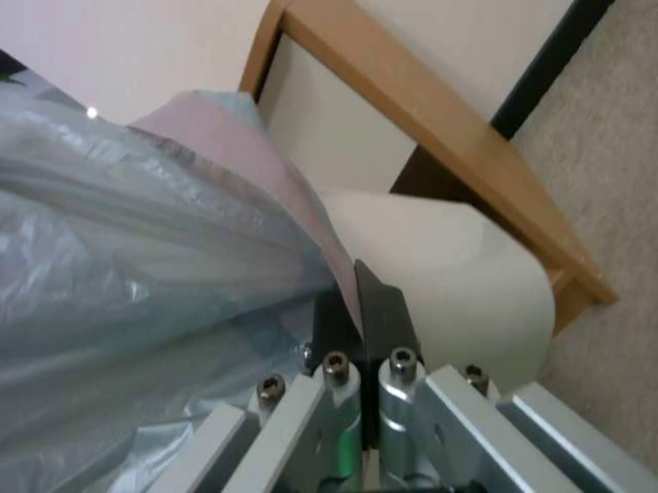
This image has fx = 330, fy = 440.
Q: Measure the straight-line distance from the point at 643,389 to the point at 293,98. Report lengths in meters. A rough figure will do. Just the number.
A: 0.43
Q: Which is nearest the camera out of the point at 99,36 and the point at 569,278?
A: point at 569,278
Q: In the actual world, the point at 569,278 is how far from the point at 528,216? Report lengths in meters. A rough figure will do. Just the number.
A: 0.09
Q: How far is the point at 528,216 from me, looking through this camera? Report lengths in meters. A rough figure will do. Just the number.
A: 0.37
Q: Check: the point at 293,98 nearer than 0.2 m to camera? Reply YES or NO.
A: NO
